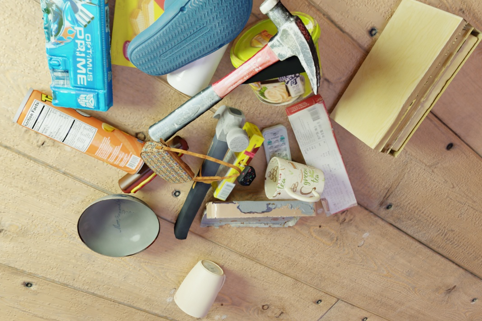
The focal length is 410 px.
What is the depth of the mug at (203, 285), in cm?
93.1
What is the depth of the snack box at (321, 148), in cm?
84.6
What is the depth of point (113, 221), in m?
0.773
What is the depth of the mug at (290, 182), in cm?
78.1
